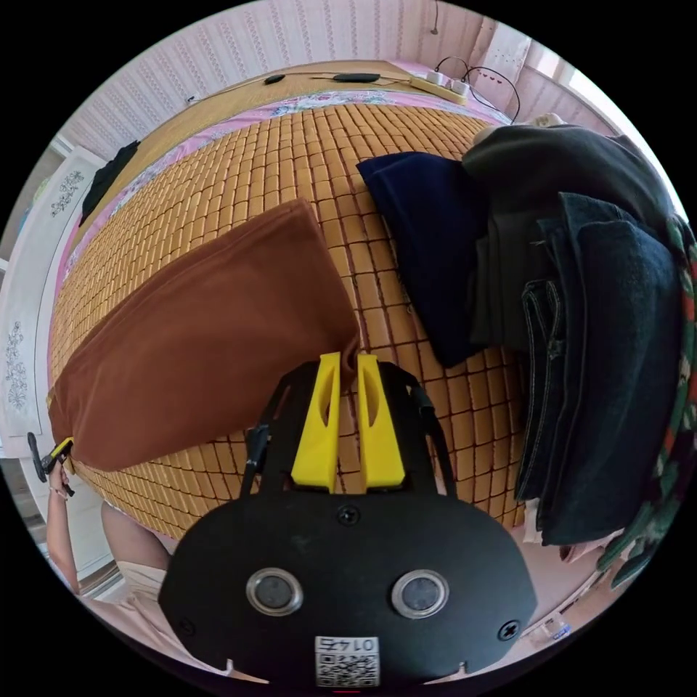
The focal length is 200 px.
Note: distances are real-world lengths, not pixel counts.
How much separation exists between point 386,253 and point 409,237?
0.136 ft

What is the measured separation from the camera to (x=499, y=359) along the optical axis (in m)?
0.196

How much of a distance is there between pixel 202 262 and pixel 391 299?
23.3 cm

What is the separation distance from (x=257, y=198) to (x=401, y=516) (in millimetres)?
361

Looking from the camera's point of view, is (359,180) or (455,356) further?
(359,180)

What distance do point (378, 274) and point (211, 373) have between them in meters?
0.214

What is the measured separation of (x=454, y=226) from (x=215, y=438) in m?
0.349

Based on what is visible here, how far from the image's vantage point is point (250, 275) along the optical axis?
0.199m

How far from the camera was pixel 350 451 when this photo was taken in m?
0.197

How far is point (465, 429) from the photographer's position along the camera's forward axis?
0.635 feet

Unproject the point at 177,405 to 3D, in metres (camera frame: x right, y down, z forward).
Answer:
(-0.214, 0.060, 0.193)

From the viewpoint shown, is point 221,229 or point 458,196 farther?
point 221,229

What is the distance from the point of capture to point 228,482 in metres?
0.198

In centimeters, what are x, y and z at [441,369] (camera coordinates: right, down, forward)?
(9.4, 1.4, 19.9)

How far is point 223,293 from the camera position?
0.198 meters

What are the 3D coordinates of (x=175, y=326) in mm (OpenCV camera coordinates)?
(-216, -37, 193)

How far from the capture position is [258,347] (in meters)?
0.194

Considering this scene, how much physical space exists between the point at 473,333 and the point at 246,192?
0.363 m

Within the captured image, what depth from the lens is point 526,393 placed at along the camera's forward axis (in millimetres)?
188

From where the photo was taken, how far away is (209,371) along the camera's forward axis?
19.5cm
